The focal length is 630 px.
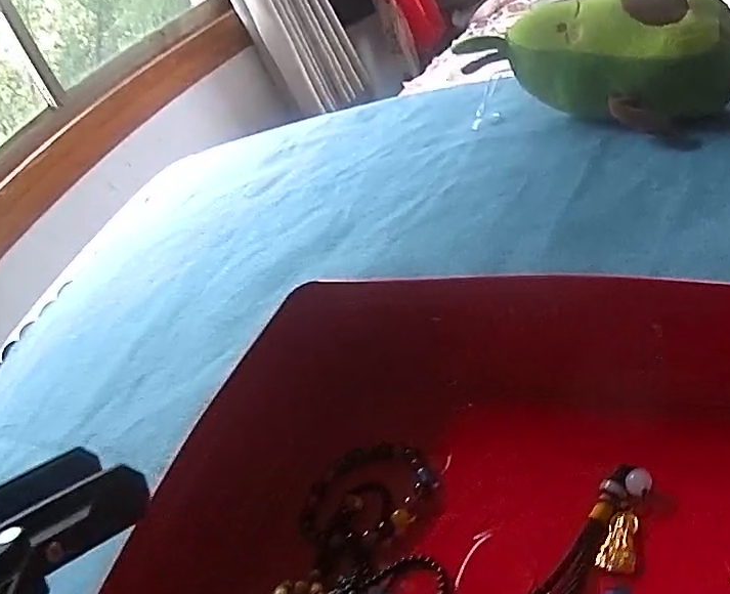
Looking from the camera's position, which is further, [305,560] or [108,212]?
[108,212]

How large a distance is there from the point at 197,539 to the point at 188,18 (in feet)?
6.527

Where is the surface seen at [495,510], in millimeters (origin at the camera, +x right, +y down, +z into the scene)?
(53, 88, 247)

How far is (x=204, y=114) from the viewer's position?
73.18 inches

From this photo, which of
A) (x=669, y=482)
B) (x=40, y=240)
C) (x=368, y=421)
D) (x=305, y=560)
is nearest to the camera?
(x=669, y=482)

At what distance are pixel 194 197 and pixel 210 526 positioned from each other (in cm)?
57.0

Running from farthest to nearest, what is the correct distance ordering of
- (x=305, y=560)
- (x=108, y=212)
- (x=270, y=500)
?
(x=108, y=212) > (x=270, y=500) > (x=305, y=560)

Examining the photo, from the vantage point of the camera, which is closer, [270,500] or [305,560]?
[305,560]

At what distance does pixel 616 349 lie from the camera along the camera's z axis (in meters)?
0.240

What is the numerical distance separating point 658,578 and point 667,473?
46mm

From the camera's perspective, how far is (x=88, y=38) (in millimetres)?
1632

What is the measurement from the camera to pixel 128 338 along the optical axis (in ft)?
1.791

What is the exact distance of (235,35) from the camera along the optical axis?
6.382ft

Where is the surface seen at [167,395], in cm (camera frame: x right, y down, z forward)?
(-14.4, 6.4, 43.5)

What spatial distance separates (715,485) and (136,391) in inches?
15.91

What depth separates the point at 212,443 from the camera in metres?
0.276

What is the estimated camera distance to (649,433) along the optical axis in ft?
0.783

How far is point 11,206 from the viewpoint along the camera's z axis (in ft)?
4.602

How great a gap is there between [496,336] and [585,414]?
5.3cm

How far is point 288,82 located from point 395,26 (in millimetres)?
507

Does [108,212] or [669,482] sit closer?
[669,482]

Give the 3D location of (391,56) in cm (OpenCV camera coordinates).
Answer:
(6.5, -94.9, 235.9)

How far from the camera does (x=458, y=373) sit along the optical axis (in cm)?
29.8
